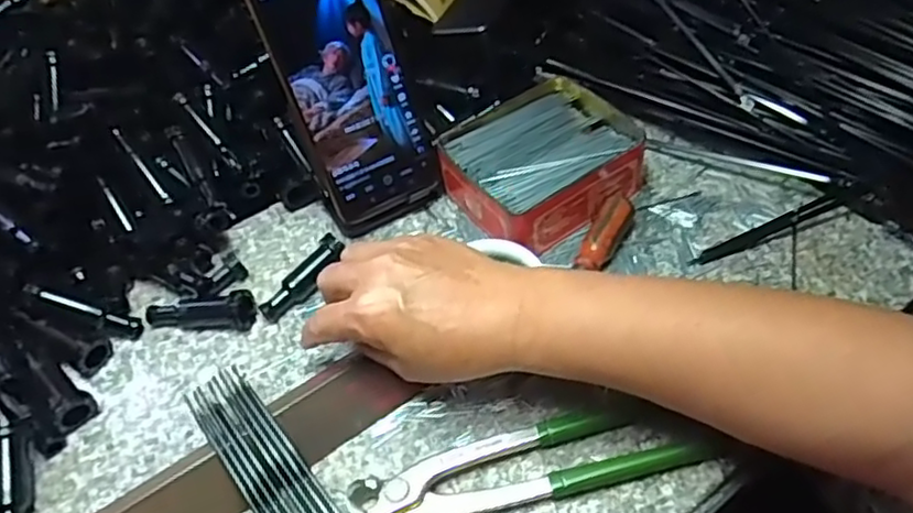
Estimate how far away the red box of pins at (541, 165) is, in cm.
50.0
